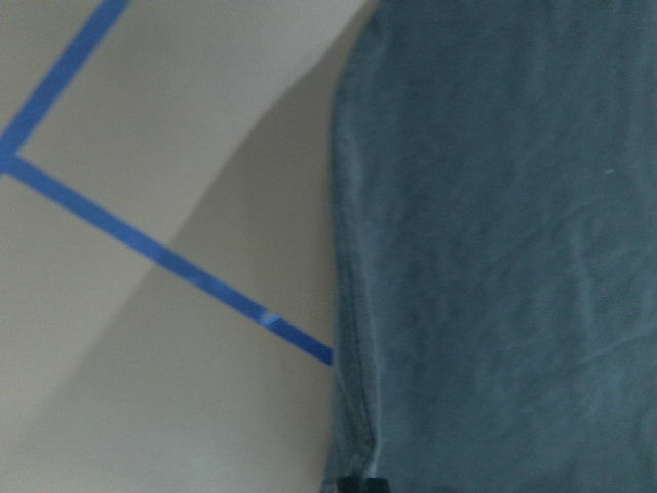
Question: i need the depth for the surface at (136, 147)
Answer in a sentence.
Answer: From the lens, the surface at (136, 147) is about 245 mm away.

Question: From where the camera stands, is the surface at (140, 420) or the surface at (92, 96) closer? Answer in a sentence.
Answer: Depth-wise, of the surface at (140, 420) and the surface at (92, 96), the nearer is the surface at (92, 96).

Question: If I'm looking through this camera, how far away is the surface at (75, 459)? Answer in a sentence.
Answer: From the lens, the surface at (75, 459) is about 264 mm away.

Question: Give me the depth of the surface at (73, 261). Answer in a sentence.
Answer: Judging by eye, the surface at (73, 261) is 245 mm from the camera.

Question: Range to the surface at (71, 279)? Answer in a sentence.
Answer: In this image, the depth of the surface at (71, 279) is roughly 246 mm.

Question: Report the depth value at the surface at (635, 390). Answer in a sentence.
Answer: Along the camera's viewing axis, the surface at (635, 390) is 362 mm out.

